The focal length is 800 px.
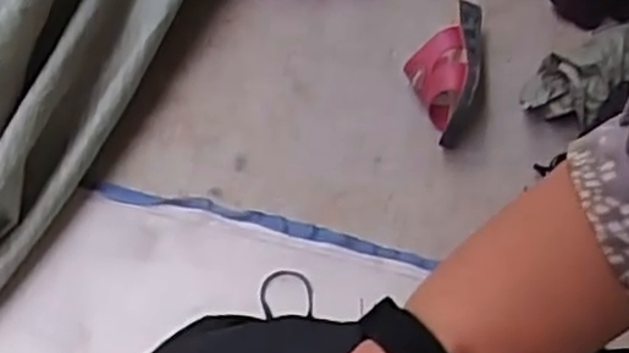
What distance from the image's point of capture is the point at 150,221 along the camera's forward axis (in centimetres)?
95.5

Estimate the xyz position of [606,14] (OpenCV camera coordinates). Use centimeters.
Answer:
(44.7, -24.8, 119.9)

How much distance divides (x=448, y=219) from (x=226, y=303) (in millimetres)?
292

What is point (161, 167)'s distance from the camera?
102.0 centimetres

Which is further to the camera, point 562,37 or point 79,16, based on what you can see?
point 562,37

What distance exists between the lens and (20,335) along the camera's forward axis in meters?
0.87

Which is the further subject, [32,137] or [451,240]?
[451,240]

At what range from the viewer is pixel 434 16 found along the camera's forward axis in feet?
3.82

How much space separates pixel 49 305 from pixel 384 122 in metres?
0.46

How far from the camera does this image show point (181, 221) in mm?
959

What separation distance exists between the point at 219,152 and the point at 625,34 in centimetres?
56.4

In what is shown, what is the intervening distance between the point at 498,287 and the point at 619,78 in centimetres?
78.5

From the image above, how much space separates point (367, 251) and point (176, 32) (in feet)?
1.29

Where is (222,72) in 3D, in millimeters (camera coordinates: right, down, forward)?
(-123, -141, 1088)

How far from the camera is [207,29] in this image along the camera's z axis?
1.11m

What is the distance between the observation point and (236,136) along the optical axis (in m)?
1.04

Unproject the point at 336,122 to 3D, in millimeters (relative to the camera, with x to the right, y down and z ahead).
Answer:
(29, -71, 1056)

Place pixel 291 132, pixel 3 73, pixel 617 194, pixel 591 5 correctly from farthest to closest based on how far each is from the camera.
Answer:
pixel 591 5, pixel 291 132, pixel 3 73, pixel 617 194

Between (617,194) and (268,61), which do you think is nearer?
(617,194)

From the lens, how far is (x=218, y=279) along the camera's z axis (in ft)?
3.01

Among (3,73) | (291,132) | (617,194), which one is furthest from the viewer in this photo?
(291,132)

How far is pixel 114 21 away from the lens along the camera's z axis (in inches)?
38.43

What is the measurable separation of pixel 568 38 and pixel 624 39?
4.55 inches
